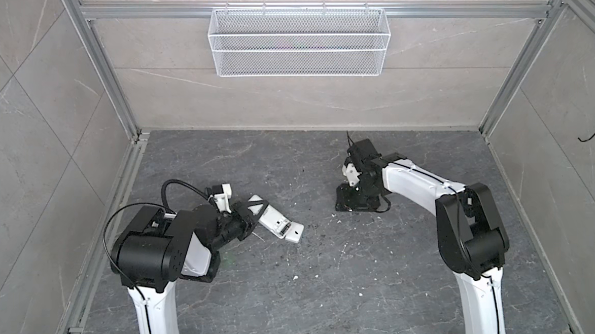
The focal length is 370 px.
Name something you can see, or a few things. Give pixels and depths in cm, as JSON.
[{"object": "white remote control", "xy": [273, 219], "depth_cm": 94.1}, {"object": "white wire mesh basket", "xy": [264, 39], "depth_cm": 97.7}]
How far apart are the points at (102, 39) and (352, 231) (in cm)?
85.2
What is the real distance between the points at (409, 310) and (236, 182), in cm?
57.5
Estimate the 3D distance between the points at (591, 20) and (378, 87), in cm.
51.8
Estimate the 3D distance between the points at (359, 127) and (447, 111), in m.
0.29
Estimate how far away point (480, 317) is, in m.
0.62
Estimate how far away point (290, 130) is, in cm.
123.2
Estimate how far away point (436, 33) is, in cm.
99.8
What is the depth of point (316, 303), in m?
0.87
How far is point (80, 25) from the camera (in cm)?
94.0
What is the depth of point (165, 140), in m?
1.21
